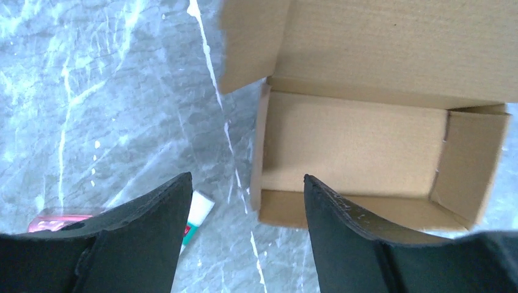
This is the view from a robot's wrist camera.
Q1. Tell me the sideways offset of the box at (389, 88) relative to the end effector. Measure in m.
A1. 0.092 right

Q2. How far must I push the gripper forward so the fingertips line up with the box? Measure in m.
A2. 0.060

